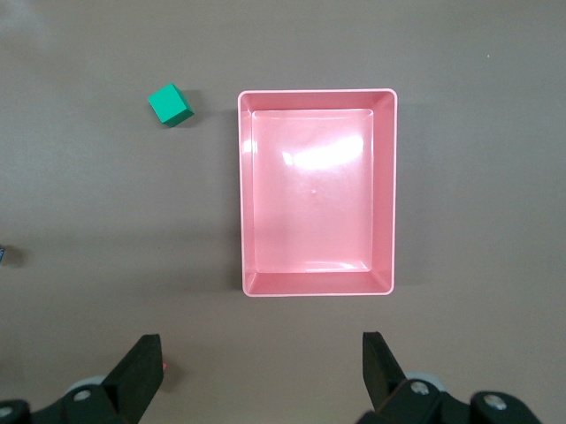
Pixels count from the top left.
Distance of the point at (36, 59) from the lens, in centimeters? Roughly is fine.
~60 centimeters
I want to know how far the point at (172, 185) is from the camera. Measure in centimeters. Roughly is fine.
~63 centimeters
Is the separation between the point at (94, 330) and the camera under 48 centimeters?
No
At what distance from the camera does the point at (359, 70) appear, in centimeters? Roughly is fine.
~60 centimeters
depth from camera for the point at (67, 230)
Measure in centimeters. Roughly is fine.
~64 centimeters
